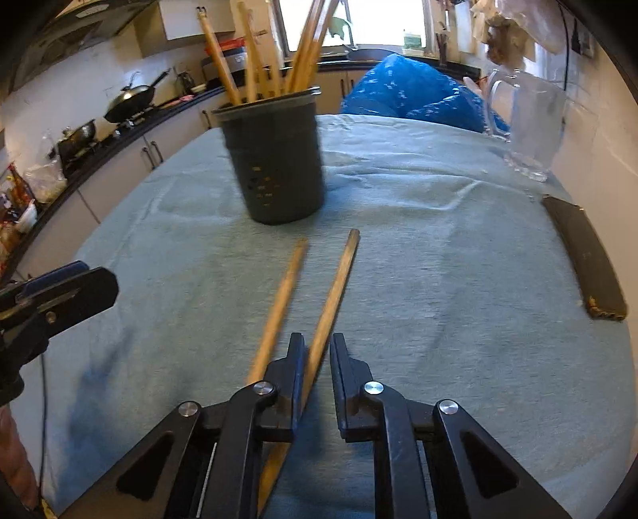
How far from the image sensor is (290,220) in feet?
0.63

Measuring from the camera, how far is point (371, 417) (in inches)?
2.73

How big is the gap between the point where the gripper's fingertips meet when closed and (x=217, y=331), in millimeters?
63

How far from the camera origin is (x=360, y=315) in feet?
0.45

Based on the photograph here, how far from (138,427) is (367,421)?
0.14m

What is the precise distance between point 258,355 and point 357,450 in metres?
0.07

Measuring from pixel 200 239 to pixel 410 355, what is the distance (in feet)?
0.62

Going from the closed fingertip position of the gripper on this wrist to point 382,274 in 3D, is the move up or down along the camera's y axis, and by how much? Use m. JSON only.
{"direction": "up", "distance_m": 0.037}

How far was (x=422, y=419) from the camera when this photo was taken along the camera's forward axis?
67 millimetres

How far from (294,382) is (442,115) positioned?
52.3cm

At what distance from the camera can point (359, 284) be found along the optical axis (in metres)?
0.15

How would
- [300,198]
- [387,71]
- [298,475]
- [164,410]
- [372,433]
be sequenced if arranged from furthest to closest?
1. [387,71]
2. [300,198]
3. [164,410]
4. [298,475]
5. [372,433]

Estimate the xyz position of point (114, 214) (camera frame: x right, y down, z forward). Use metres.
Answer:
(-0.321, -0.100, 0.286)

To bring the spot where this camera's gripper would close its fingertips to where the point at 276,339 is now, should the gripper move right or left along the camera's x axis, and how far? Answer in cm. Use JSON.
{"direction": "left", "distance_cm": 2.3}

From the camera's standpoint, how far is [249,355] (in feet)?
0.43

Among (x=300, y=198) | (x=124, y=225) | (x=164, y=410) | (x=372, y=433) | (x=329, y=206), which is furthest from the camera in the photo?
(x=124, y=225)

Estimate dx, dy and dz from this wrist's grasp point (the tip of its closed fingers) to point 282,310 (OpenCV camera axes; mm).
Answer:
(-20, -16, 14)

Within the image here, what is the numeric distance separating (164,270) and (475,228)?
0.871 feet

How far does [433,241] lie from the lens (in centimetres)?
16.5

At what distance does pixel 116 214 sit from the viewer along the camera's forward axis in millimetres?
283

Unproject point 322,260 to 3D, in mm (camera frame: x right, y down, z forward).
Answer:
(5, -10, 166)

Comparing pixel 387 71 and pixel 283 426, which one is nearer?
pixel 283 426

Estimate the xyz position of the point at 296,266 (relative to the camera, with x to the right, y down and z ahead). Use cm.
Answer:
(-1.2, -0.6, 16.2)

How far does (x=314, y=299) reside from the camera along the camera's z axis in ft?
0.49

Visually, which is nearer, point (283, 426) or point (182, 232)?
point (283, 426)

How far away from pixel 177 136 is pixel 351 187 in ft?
3.87

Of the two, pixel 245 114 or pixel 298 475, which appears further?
pixel 245 114
